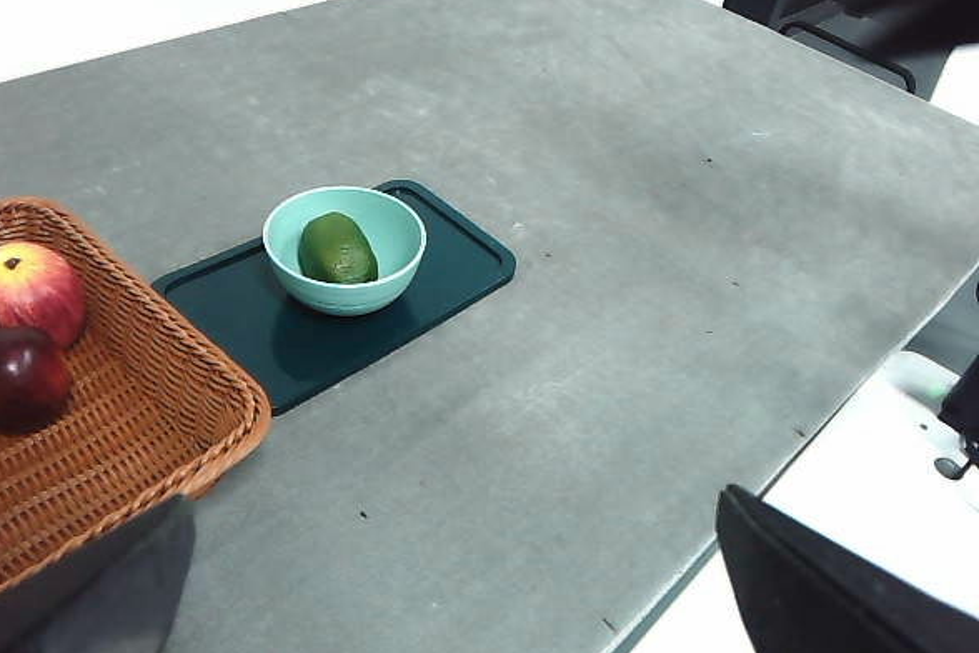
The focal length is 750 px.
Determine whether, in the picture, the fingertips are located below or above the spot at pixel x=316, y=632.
above
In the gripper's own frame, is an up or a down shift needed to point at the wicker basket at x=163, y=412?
down
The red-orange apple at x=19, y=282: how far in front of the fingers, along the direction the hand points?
348 mm
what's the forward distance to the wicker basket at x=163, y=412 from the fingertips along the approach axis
338 mm
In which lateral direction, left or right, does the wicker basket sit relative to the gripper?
left
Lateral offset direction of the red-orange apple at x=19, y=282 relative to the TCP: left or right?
left
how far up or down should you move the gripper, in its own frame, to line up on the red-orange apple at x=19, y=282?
68 mm down
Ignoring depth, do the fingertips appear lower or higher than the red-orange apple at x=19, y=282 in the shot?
lower
